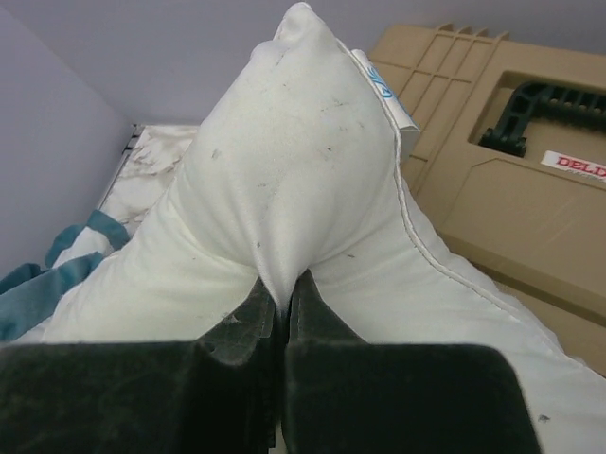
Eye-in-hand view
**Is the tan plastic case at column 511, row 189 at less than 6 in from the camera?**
no

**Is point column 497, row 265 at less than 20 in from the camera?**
yes

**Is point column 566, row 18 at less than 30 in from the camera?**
yes

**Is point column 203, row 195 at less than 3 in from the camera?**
no

